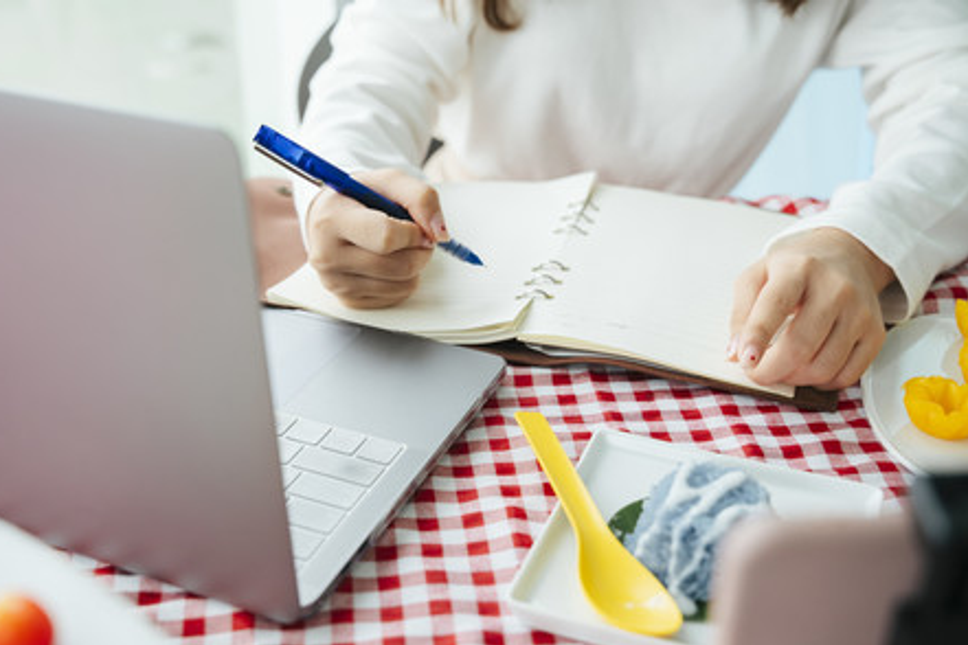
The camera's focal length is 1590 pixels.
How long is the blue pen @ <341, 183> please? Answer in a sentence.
I'd say 12.9 cm.
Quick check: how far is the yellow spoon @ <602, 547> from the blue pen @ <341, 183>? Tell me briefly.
Roughly 25.8 cm in a straight line.
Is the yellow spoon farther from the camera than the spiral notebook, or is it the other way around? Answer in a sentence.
The spiral notebook is the farther one.
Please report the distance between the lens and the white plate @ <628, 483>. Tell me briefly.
70.5 cm, roughly.
